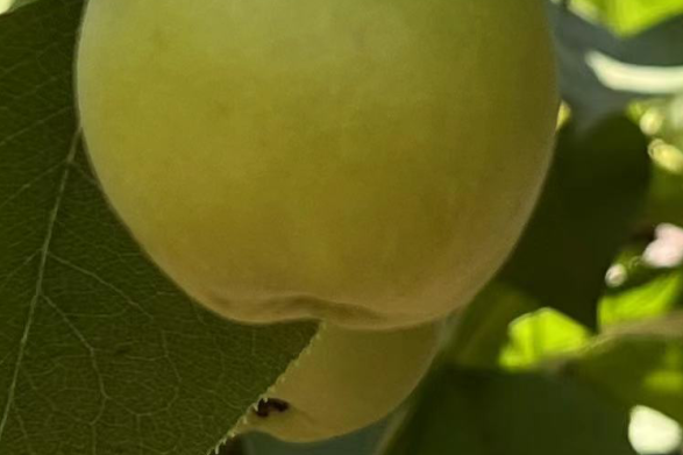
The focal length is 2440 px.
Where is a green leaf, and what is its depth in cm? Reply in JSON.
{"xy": [583, 218], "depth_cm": 48.5}
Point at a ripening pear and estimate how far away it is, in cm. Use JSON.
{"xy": [319, 75], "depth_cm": 29.3}
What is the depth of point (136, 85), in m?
0.301
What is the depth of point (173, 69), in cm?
29.8
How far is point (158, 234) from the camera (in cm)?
30.3
